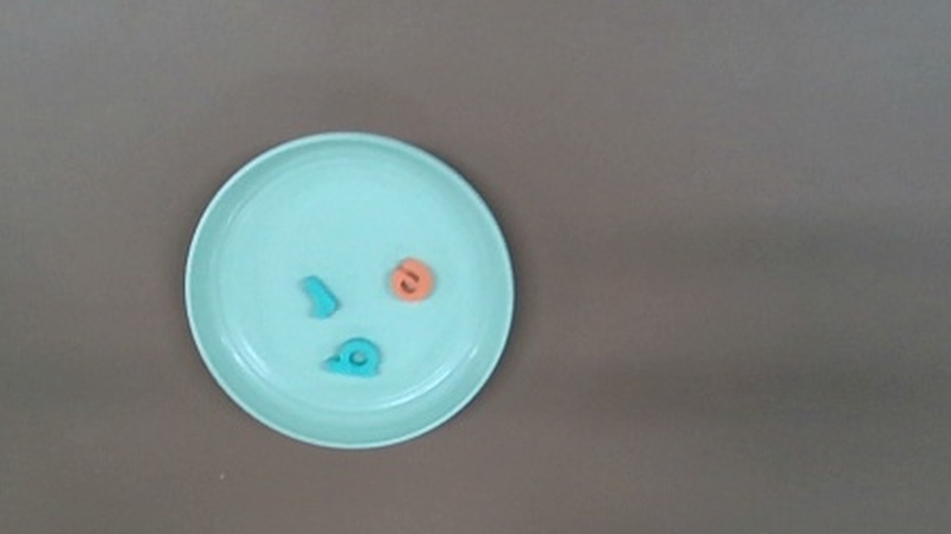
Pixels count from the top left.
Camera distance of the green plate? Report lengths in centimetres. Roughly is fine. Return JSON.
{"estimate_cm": 53}
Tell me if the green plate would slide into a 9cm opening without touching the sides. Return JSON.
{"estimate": false}
